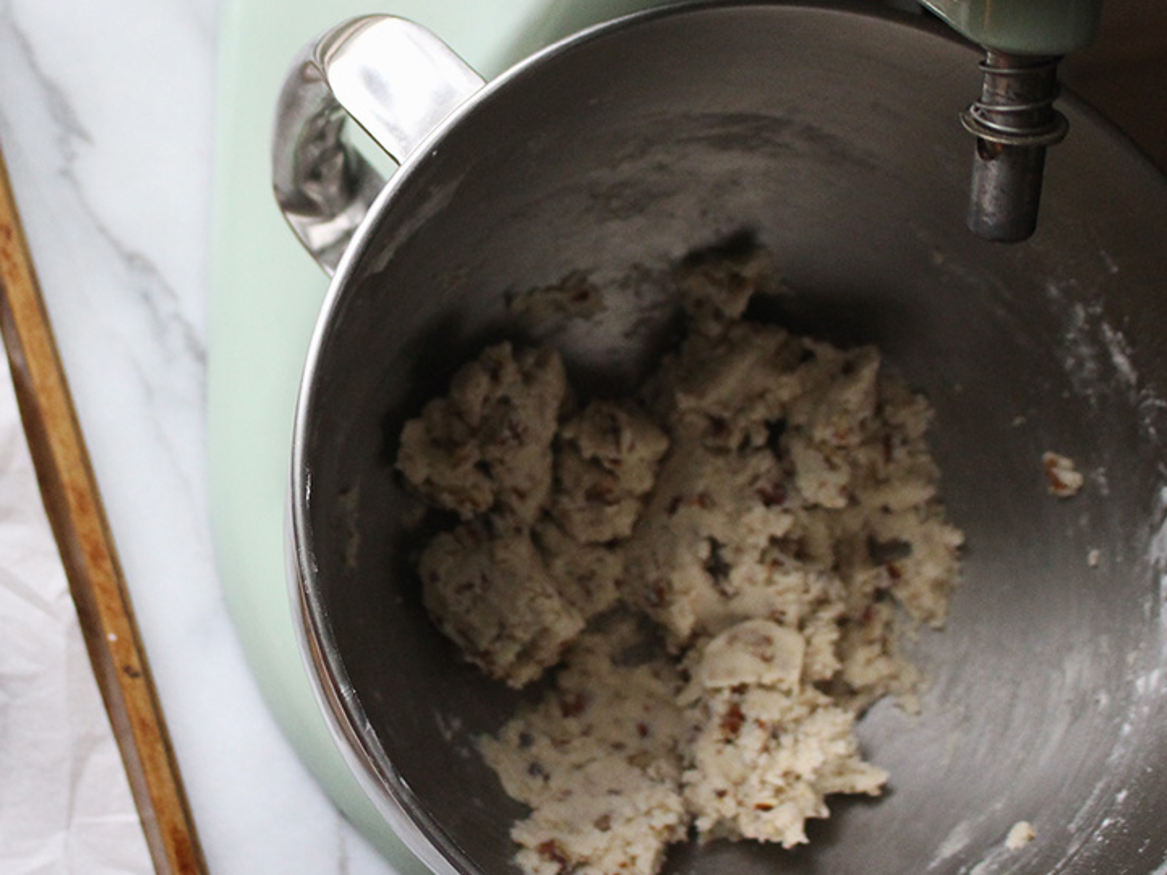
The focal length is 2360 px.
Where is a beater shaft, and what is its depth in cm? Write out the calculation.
Pixel: (1010, 143)
Opposite edges: (999, 240), (1021, 55)
Size in the image = √((1021 - 999)² + (240 - 55)²) = 186 px
Real size ≈ 3.7 cm
Depth = focal length × real size / size in the image = 2360 × 3.7 / 186 = 46.9 cm
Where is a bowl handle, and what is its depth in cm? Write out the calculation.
Pixel: (362, 94)
Opposite edges: (290, 230), (418, 26)
Size in the image = √((418 - 290)² + (230 - 26)²) = 241 px
Real size ≈ 5.6 cm
Depth = focal length × real size / size in the image = 2360 × 5.6 / 241 = 54.8 cm
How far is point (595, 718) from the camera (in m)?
0.642
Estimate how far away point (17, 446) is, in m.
0.700
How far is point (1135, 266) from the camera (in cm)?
58.8
